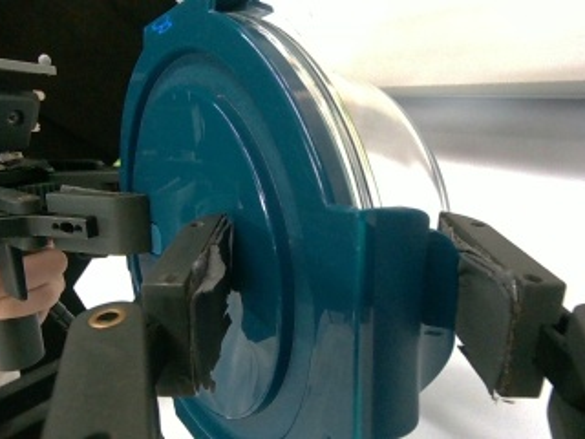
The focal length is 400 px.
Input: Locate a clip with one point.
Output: (397, 302)
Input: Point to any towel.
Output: I can't spot any towel.
